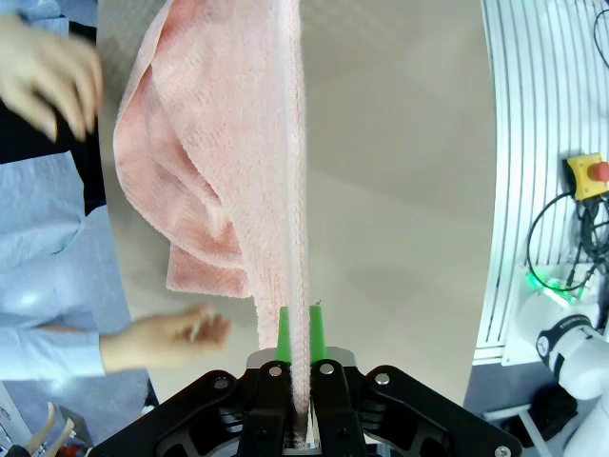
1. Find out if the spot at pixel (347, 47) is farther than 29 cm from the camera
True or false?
True.
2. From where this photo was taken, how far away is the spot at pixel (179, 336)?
~41.0 cm.
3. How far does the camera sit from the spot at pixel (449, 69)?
~39.9 cm.
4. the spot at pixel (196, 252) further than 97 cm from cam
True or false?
False.
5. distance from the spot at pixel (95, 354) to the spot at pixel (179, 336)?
~12.2 cm.
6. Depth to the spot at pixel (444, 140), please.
~42.7 cm.
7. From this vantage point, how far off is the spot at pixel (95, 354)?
~37.8 cm.
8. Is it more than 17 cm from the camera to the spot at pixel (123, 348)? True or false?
True.
